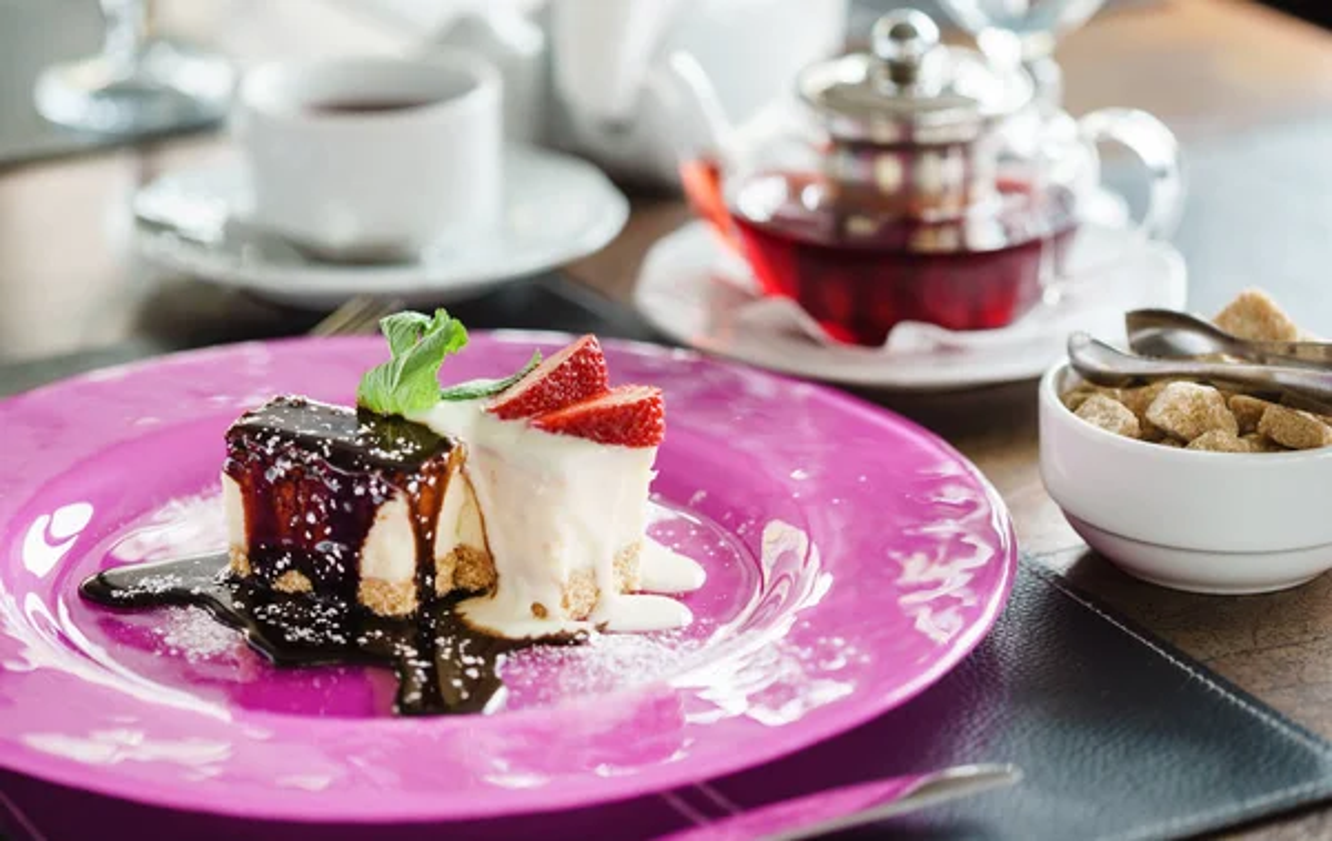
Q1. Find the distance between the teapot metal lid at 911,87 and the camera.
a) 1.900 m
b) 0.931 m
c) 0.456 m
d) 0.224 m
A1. b)

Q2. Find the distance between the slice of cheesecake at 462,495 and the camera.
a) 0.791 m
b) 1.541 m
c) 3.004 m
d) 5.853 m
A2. a)

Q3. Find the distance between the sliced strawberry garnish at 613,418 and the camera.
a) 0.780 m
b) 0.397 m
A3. a)

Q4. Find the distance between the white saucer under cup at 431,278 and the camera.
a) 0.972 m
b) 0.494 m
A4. a)

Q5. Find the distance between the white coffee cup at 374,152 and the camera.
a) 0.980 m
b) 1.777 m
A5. a)

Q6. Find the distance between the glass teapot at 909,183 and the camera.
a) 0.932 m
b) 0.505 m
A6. a)

